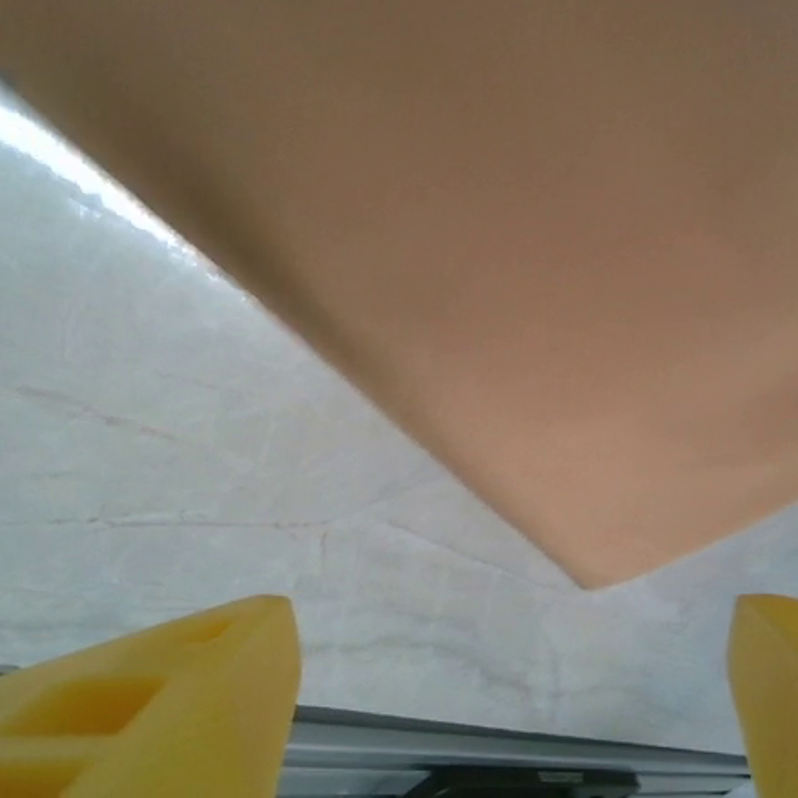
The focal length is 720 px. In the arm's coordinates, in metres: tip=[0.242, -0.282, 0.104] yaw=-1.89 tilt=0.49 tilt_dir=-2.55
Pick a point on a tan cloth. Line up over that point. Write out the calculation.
Tan cloth: at (653, 214)
Spot straight below the gripper: (354, 283)
Error right in the picture ~ 0.070 m
Error up in the picture ~ 0.002 m
Picture right, in the arm's axes = (cos(yaw), sin(yaw)) = (cos(-1.89), sin(-1.89)) = (-0.314, -0.949)
Picture up, in the arm's axes = (-sin(yaw), cos(yaw)) = (0.949, -0.314)
Move = error right * picture right + error up * picture up = 0.070 * (-0.314, -0.949) + 0.002 * (0.949, -0.314) = (-0.020, -0.067) m
New position = tip + move = (0.242, -0.282) + (-0.020, -0.067) = (0.222, -0.349) m
Distance to move = sqrt((-0.020)**2 + (-0.067)**2) = 0.070 m
Already lined up (within 0.02 m)? 0.070 >= 0.02, so no
